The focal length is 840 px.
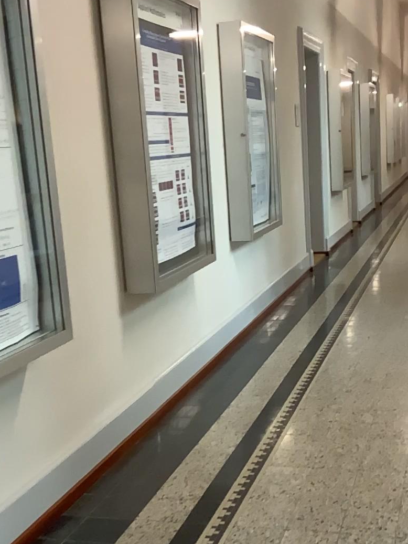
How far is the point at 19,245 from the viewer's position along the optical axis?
2.98m

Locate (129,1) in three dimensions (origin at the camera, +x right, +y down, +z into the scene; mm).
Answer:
(-330, -1206, 3854)

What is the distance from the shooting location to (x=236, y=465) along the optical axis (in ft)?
12.1

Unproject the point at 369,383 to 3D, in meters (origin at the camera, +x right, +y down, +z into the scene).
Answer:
(0.96, 0.64, 4.79)

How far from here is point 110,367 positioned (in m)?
3.85

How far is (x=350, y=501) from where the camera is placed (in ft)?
10.7

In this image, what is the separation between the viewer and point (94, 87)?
12.1 feet

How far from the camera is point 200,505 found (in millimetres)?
3302

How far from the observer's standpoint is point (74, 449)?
3.53 m

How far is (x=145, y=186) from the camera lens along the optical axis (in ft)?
13.4

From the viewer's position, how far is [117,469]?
12.3 feet
